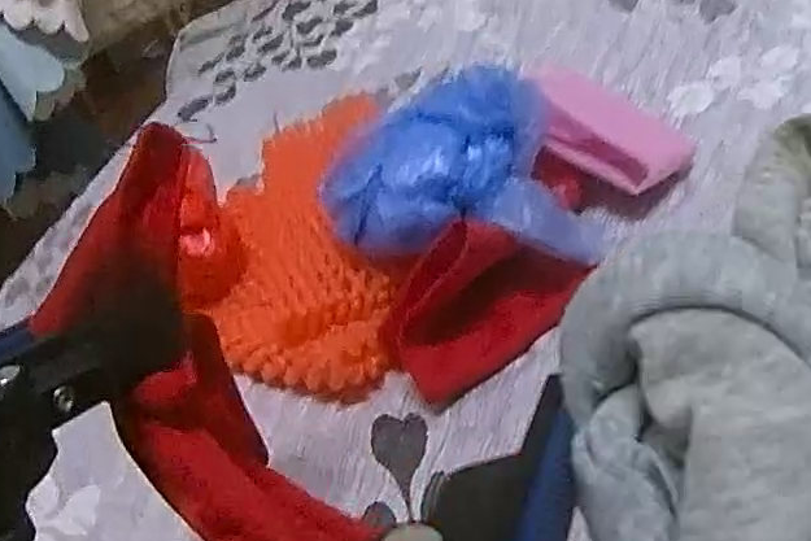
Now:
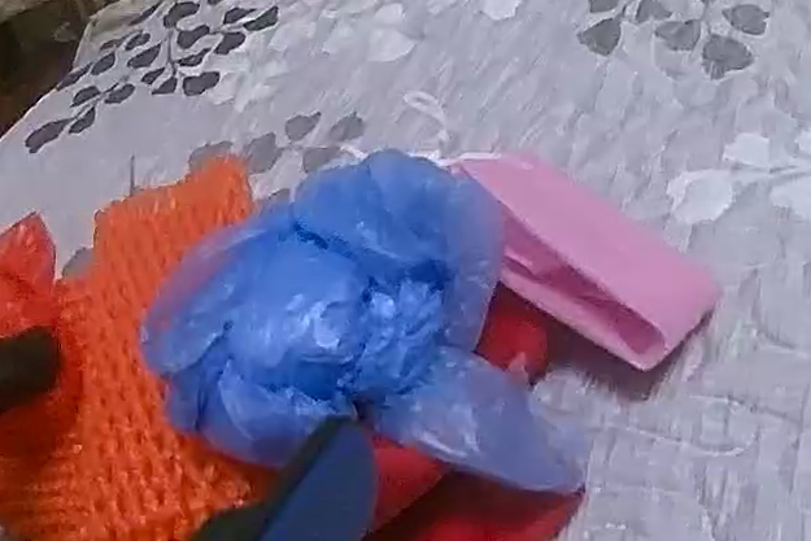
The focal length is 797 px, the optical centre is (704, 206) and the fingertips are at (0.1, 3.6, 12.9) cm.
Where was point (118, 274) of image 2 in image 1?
[286, 170]
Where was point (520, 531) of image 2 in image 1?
[560, 292]
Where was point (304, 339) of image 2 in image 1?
[429, 169]
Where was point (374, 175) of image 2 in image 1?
[467, 78]
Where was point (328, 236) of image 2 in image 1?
[440, 116]
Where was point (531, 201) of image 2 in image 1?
[570, 98]
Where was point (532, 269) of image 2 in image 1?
[569, 140]
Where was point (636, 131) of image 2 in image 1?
[649, 62]
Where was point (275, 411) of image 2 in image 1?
[412, 209]
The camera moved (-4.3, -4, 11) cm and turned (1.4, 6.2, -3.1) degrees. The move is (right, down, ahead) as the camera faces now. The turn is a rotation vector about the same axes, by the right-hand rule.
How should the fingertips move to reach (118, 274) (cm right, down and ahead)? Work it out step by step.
In image 1: (286, 170)
Lens distortion: too large to triangulate
Estimated depth ≈ 20.0 cm
Right of the camera ≈ -18.5 cm
Down from the camera ≈ 2.2 cm
From the fingertips = (right, down, depth) - fingertips = (-18.5, 2.2, 20.0) - (0.1, 3.6, 12.9) = (-18.6, -1.4, 7.1) cm
Between the fingers? no
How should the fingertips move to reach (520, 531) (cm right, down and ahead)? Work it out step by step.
In image 1: (560, 292)
Lens distortion: too large to triangulate
Estimated depth ≈ 17.0 cm
Right of the camera ≈ -4.3 cm
Down from the camera ≈ 7.5 cm
From the fingertips = (right, down, depth) - fingertips = (-4.3, 7.5, 17.0) - (0.1, 3.6, 12.9) = (-4.4, 3.9, 4.1) cm
Between the fingers? no
